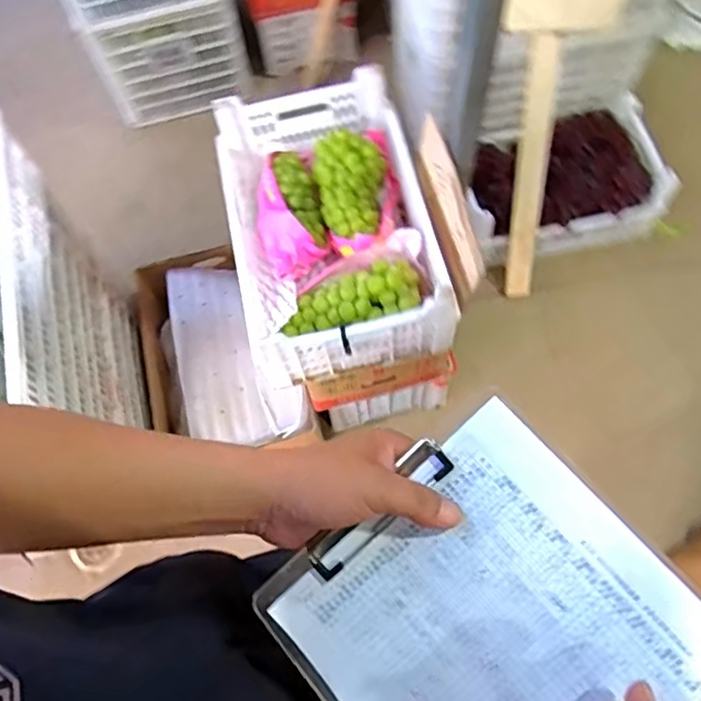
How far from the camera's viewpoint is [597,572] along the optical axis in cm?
36.7

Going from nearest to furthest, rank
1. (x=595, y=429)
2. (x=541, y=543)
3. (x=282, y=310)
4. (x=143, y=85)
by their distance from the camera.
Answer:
(x=541, y=543)
(x=282, y=310)
(x=595, y=429)
(x=143, y=85)

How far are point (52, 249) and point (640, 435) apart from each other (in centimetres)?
126.4

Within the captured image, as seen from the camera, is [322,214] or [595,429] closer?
[322,214]

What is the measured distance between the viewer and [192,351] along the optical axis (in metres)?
1.29

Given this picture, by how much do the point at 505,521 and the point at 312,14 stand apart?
1.65m

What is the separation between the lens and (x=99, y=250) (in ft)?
4.32

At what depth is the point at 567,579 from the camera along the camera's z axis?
371mm

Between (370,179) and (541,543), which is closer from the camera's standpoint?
(541,543)

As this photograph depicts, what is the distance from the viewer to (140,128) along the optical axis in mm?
1744

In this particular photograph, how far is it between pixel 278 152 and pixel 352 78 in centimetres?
18.4

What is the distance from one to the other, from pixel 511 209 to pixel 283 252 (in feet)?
2.02

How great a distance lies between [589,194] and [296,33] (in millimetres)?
918

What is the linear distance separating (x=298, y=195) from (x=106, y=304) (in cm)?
45.9

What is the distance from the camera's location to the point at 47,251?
101.3 centimetres

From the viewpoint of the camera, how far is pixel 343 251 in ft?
3.45

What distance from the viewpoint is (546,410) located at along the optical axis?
1.40 m

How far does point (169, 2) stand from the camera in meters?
1.48

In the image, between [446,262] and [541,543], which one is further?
[446,262]

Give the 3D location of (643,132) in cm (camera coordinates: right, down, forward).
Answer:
(71.8, -53.4, 149.2)

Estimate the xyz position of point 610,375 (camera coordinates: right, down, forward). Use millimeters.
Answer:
(618, 59, 1450)

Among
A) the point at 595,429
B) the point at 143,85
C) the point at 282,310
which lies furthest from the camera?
the point at 143,85

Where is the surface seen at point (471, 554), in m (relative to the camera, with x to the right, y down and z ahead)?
(0.077, 0.129, 0.385)
